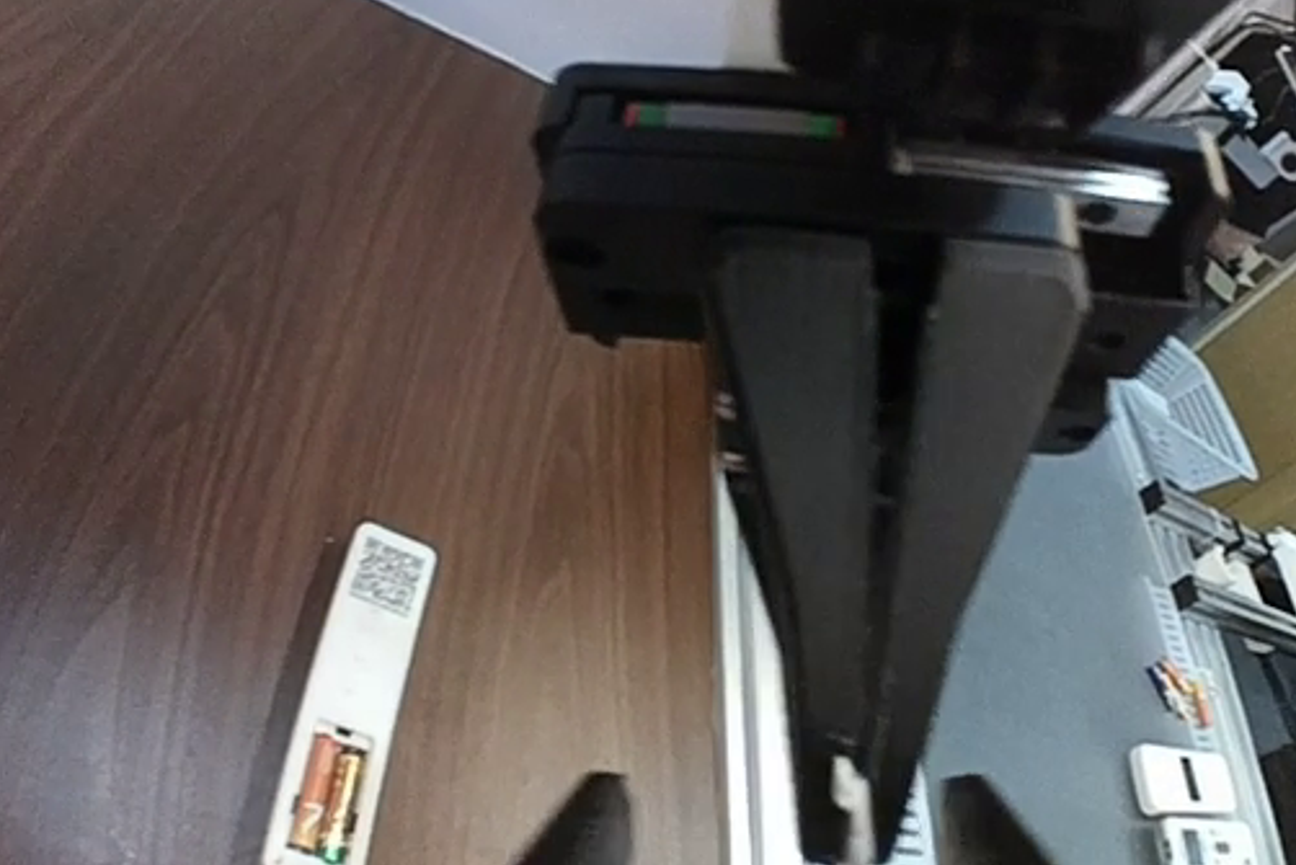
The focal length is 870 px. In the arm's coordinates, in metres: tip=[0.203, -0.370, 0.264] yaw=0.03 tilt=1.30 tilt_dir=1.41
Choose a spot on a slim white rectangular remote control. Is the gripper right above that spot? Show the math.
Slim white rectangular remote control: at (321, 830)
Going straight down, the gripper lands at: (786, 815)
Gap right in the image ≈ -0.032 m
Gap up in the image ≈ 0.034 m
Image right, in the arm's axes = (cos(yaw), sin(yaw)) = (cos(0.03), sin(0.03)) = (1.000, 0.030)
Image up, in the arm's axes = (-sin(yaw), cos(yaw)) = (-0.030, 1.000)
Move = gap right × image right + gap up × image up = -0.032 × (1.000, 0.030) + 0.034 × (-0.030, 1.000) = (-0.033, 0.033) m
Target = tip + move = (0.203, -0.370) + (-0.033, 0.033) = (0.170, -0.337) m
Length of the move = √((-0.033)² + 0.033²) = 0.047 m
Lined up (within 0.02 m)? 0.047 ≥ 0.02, so no
